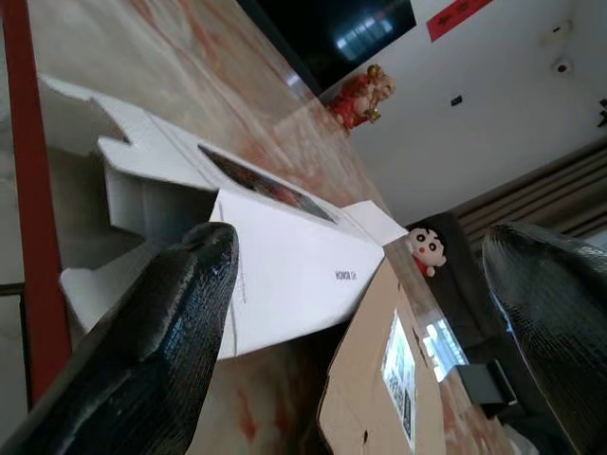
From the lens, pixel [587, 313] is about 6.6 centimeters away.
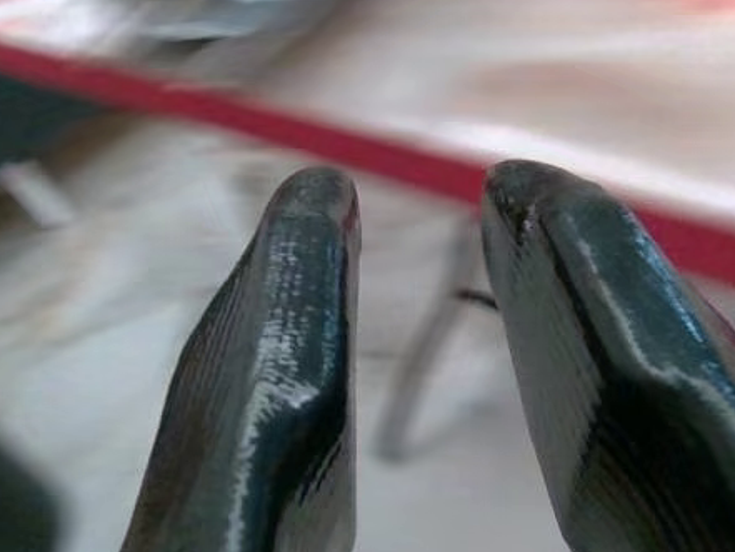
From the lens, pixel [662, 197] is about 12.3 centimeters away.
